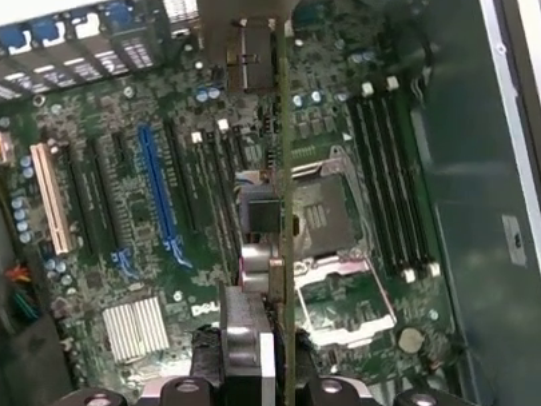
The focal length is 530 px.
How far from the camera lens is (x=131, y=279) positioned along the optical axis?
1.337ft

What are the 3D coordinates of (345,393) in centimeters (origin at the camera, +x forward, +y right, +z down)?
(10.8, 1.5, 3.8)

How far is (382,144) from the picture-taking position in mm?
423

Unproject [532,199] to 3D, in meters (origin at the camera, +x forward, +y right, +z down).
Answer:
(0.283, 0.135, -0.002)

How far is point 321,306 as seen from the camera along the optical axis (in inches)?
16.71

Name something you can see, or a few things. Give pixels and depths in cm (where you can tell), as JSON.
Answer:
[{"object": "card", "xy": [269, 221]}, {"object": "motherboard", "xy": [146, 192], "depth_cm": 40.7}]

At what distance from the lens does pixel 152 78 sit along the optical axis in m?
0.40

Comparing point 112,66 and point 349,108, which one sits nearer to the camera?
point 112,66

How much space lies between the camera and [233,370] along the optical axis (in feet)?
0.37

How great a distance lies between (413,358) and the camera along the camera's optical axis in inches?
17.15

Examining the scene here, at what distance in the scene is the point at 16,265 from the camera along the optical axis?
374 millimetres

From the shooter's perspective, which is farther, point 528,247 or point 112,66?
point 112,66

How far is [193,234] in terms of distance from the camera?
15.99 inches

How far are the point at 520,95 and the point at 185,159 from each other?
9.25 inches

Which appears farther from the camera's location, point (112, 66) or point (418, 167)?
point (418, 167)

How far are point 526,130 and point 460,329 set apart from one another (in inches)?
8.13

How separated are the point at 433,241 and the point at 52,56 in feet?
1.03

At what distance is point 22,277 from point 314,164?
0.775ft
